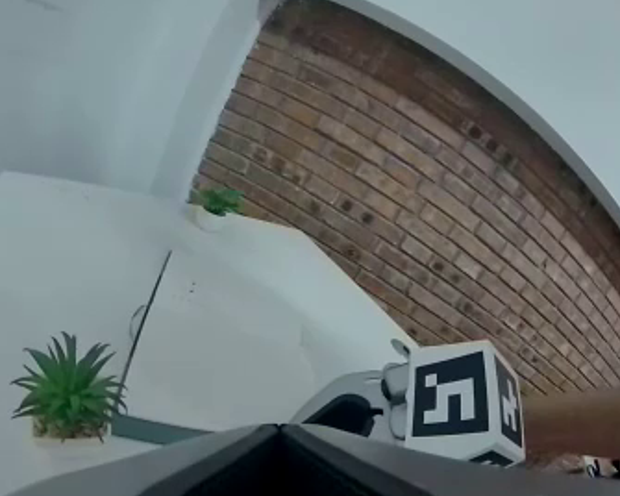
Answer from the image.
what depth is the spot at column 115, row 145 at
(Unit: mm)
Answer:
697
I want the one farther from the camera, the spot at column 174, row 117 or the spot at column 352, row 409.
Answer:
spot at column 174, row 117
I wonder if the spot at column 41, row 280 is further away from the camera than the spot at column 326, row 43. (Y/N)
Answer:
N
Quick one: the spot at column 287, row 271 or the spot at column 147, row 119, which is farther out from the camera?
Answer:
spot at column 147, row 119
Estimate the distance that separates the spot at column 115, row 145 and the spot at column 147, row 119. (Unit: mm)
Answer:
120
